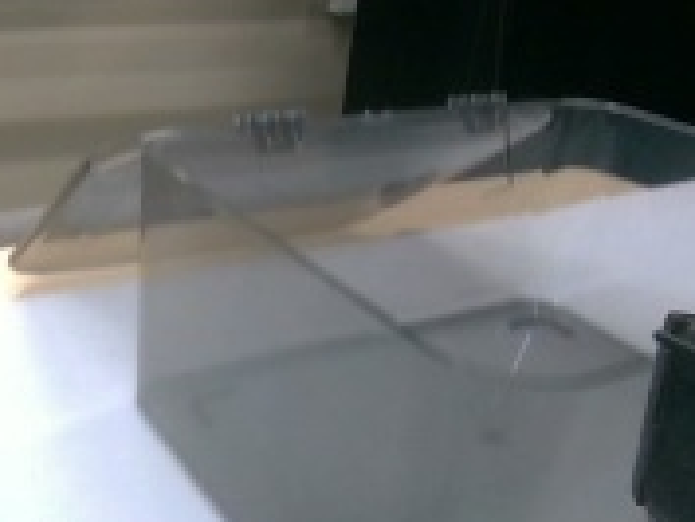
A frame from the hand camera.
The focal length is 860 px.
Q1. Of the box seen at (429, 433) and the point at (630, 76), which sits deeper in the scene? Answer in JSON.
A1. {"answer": "point at (630, 76)"}

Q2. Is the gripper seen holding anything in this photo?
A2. No, nothing that can be seen

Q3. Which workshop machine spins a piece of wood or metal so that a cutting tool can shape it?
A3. A lathe

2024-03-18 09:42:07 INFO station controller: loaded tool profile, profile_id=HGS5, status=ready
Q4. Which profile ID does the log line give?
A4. HGS5

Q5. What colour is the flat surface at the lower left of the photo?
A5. White

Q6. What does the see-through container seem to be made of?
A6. Clear plastic

